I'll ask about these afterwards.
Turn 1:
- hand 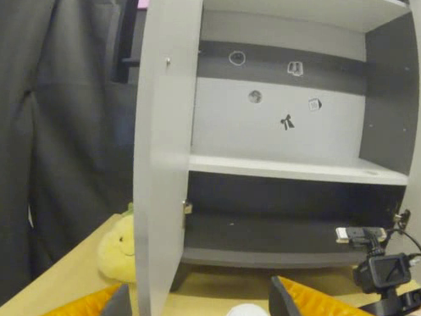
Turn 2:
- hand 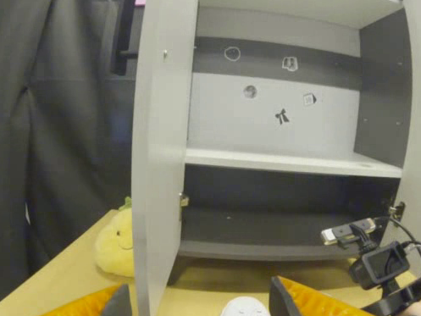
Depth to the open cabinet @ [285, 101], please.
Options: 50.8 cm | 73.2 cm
73.2 cm
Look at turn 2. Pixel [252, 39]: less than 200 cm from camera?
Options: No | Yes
Yes
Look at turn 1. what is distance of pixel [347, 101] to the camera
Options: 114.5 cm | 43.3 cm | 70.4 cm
70.4 cm
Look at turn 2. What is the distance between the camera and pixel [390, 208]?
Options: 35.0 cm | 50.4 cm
50.4 cm
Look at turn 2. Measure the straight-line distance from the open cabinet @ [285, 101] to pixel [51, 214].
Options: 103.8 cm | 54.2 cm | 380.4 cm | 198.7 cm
103.8 cm
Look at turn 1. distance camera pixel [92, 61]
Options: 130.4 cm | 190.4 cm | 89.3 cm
89.3 cm
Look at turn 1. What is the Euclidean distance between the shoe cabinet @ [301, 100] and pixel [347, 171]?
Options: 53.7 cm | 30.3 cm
30.3 cm
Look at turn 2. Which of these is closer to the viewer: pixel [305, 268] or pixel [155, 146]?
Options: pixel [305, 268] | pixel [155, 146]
pixel [155, 146]
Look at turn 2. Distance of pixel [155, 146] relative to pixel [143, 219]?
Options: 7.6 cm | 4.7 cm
7.6 cm
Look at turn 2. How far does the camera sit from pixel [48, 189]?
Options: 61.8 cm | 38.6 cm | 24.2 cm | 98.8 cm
98.8 cm
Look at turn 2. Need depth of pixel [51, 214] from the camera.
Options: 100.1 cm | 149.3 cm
100.1 cm
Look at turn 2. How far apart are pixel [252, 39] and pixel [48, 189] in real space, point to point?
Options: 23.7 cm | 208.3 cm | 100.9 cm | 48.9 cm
100.9 cm
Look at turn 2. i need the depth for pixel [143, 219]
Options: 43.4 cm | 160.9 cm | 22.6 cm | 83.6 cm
22.6 cm
